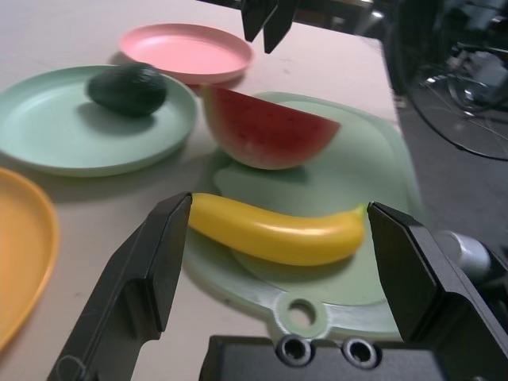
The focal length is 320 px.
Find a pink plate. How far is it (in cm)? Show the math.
Location: (196, 55)
Edge pixels: (125, 53), (253, 53)
Size in the image = 253 - 125 = 128 px
True size: about 18.2 cm
Distance from the camera = focal length * true size / size in the image = 320 * 18.2 / 128 = 45.5 cm
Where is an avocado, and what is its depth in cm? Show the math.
Location: (129, 89)
Edge pixels: (86, 89), (167, 89)
Size in the image = 167 - 86 = 81 px
True size: about 7.9 cm
Distance from the camera = focal length * true size / size in the image = 320 * 7.9 / 81 = 31.2 cm
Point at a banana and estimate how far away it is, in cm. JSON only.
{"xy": [288, 240], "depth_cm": 21.1}
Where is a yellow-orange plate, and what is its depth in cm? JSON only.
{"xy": [28, 224], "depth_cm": 22.5}
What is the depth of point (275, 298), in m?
0.207
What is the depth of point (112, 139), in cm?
31.5
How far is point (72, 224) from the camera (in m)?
0.242
